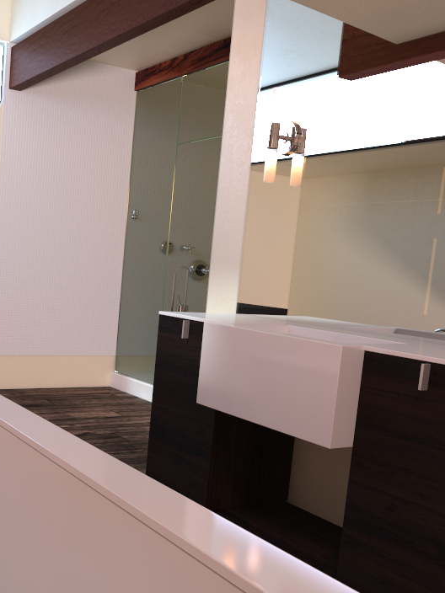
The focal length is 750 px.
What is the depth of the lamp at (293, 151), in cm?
269.8
